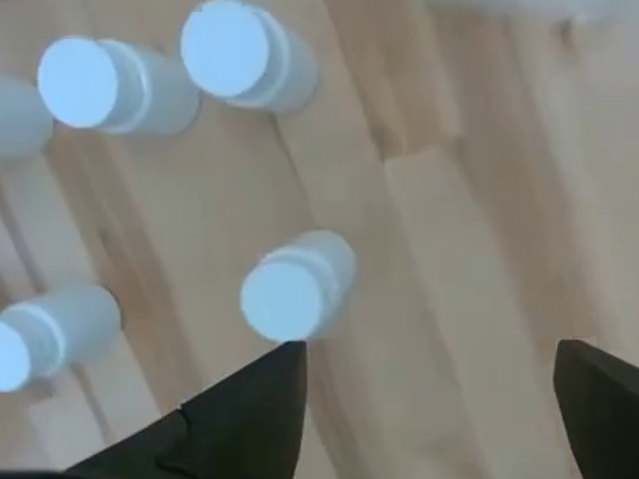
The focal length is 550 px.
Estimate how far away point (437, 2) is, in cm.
26.0
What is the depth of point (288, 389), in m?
0.089
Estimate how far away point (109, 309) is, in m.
0.312
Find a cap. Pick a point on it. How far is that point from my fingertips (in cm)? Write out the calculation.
Where the fingertips would meet: at (435, 361), depth ~ 10.9 cm
Cap: at (226, 43), depth ~ 20.9 cm
Ahead = object depth - fingertip depth = 20.9 - 10.9 = 10.0 cm
Right of the fingertips ~ -7.0 cm
Down from the fingertips ~ -10.4 cm
Distance = sqrt(ahead**2 + right**2 + down**2) = sqrt(10.0**2 + (-7.0)**2 + (-10.4)**2) = 16.0 cm
